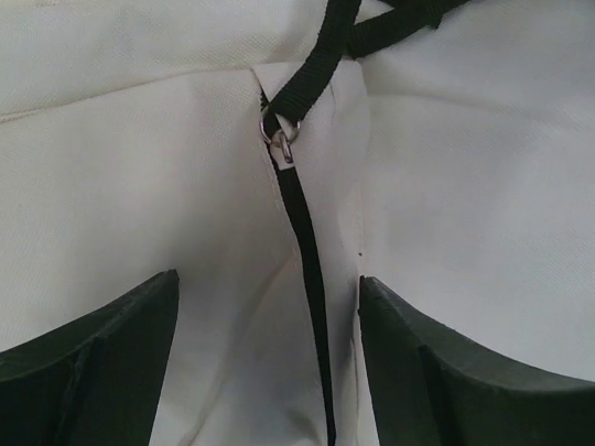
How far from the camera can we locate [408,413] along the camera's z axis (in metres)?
0.09

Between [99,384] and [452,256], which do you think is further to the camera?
[452,256]

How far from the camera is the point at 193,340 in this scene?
0.15m

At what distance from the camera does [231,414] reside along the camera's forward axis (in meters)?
0.16

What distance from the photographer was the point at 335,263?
143 millimetres

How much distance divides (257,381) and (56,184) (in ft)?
0.31

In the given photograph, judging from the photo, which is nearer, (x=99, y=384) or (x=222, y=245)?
(x=99, y=384)

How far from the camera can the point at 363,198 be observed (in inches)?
5.98

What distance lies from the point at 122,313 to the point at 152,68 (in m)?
0.07

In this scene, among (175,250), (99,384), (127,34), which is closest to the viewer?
(99,384)

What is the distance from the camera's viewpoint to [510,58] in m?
0.14

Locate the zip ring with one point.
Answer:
[280,139]

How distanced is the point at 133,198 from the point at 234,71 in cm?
5.2

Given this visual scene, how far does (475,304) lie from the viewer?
6.52 inches

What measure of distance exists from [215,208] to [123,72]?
0.167ft

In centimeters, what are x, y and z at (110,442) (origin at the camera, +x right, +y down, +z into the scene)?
(-4.1, 4.8, 9.4)

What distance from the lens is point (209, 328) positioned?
0.15 meters

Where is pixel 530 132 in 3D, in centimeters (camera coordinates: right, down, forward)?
(8.1, -3.1, 14.8)
